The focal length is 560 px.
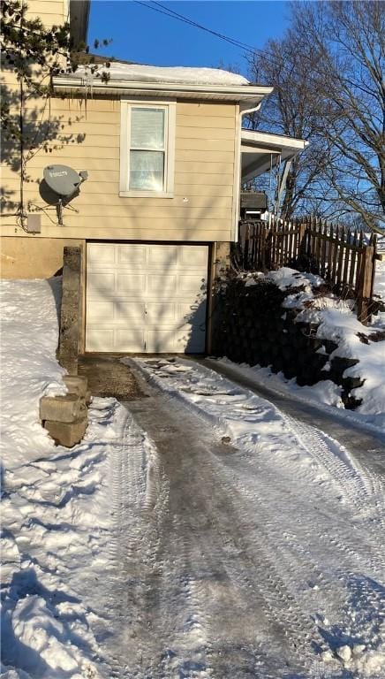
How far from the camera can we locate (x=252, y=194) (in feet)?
49.3

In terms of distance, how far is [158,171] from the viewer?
10406 mm

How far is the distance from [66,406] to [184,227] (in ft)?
21.3

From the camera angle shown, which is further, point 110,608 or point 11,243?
point 11,243

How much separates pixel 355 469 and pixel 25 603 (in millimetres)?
3074

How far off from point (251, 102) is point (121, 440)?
7.62 m

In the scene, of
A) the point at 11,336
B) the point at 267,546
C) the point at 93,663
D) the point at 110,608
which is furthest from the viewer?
the point at 11,336

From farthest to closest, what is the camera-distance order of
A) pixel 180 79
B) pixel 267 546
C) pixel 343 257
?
pixel 180 79 → pixel 343 257 → pixel 267 546

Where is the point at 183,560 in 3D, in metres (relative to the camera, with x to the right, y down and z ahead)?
(-0.06, 1.33, 3.38)

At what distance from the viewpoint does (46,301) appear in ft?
27.7

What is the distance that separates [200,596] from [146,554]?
1.67 feet

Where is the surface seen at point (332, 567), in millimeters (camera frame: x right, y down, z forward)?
(833, 1354, 3346)

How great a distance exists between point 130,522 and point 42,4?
32.0 feet

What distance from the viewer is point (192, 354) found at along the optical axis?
36.6ft

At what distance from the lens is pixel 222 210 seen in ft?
35.1

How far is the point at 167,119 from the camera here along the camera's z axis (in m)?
10.2

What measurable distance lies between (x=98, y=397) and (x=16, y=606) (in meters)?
4.35

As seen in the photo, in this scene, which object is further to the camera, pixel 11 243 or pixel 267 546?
pixel 11 243

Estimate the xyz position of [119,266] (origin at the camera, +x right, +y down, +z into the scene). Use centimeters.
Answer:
(-140, -140, 1082)

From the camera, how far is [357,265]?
7.87 metres

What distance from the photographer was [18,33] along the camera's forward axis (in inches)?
275

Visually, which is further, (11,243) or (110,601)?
(11,243)

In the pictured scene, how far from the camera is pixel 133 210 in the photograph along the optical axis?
34.2 feet
